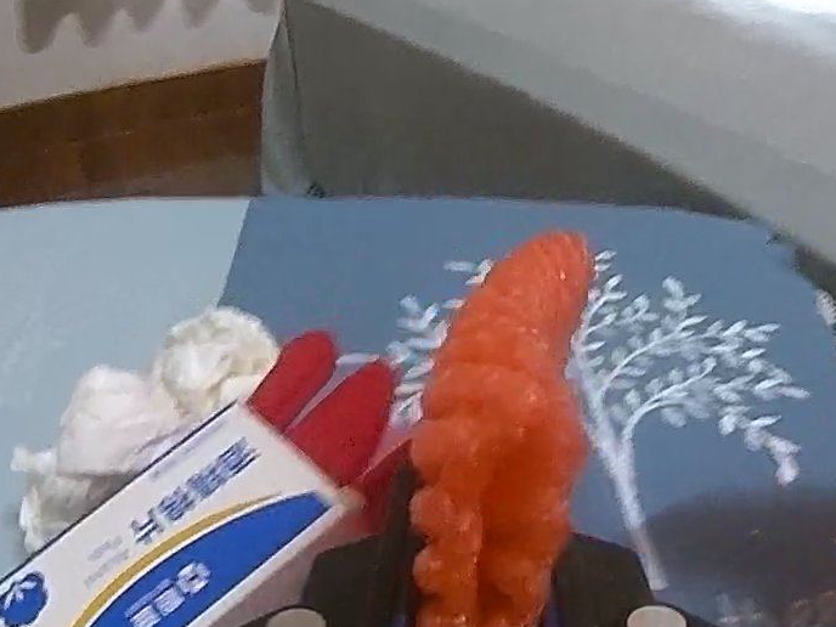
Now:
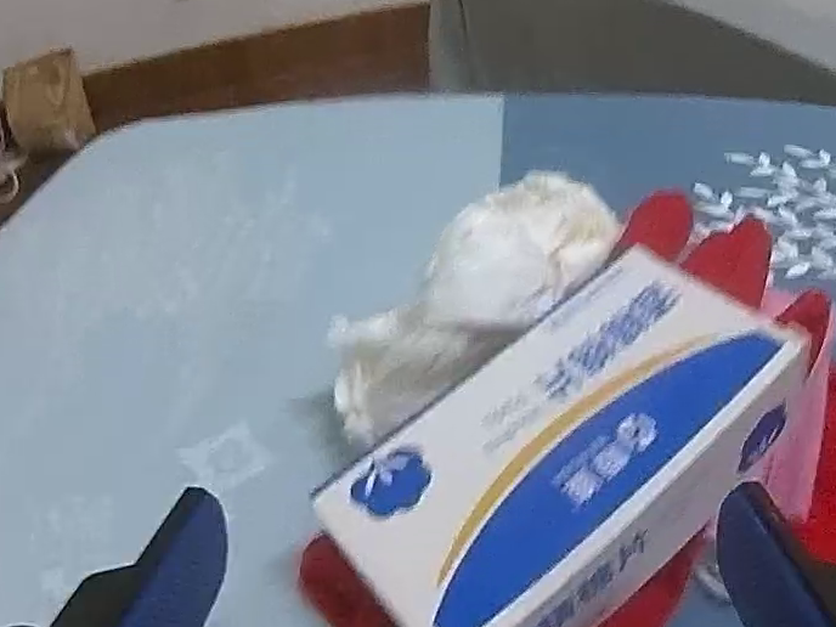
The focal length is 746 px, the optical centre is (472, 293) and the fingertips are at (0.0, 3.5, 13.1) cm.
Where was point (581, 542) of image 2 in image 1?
out of view
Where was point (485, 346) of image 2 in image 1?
[105, 489]
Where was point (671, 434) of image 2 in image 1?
[218, 582]
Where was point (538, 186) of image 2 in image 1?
[211, 321]
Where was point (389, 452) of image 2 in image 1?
[25, 574]
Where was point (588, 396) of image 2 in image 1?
[162, 544]
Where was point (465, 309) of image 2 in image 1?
[82, 461]
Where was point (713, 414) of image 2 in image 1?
[256, 568]
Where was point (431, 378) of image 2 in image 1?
[68, 511]
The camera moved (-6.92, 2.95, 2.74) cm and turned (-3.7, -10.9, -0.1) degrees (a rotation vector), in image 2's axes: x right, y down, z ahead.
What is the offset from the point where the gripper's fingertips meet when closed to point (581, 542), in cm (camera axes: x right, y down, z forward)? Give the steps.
Match in image 1: out of view, so can't triangulate
Depth: about 13.4 cm
Right of the camera: about 2.0 cm
Down from the camera: about 4.7 cm
From the fingertips = (right, down, depth) - fingertips = (2.0, 4.7, 13.4) - (0.0, 3.5, 13.1) = (2.0, 1.2, 0.3) cm
Is that point where the fingertips would close? maybe
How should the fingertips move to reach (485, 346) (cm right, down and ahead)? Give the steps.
Match in image 1: (105, 489)
Lens distortion: too large to triangulate
Depth: about 17.4 cm
Right of the camera = (x - centre x) * depth / focal length = (485 - 472) * 17.4 / 746 = 0.3 cm
Down from the camera = (y - centre y) * depth / focal length = (346 - 293) * 17.4 / 746 = 1.2 cm
From the fingertips = (right, down, depth) - fingertips = (0.3, 1.2, 17.4) - (0.0, 3.5, 13.1) = (0.3, -2.3, 4.3) cm
Is that point where the fingertips would close? no
